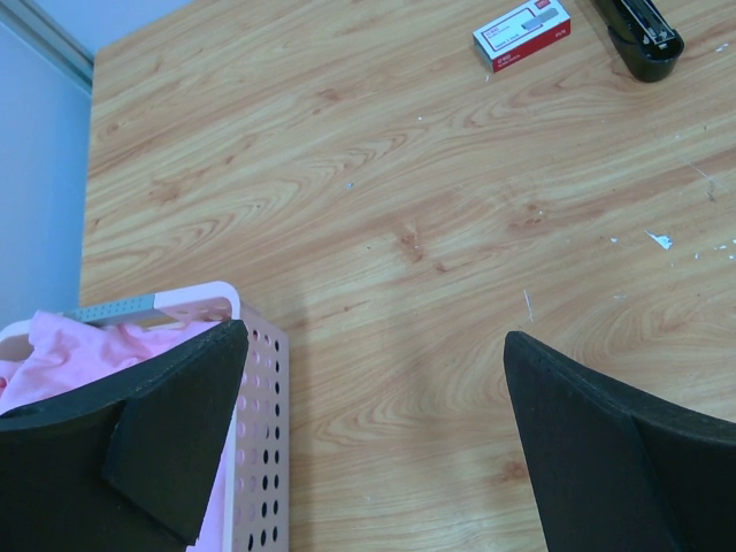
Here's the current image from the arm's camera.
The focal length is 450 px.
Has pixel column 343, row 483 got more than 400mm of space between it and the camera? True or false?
False
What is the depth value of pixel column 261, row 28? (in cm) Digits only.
49.0
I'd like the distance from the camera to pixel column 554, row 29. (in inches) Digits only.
14.0
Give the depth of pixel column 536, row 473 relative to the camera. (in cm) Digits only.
11.7
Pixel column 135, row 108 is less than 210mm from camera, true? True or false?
False
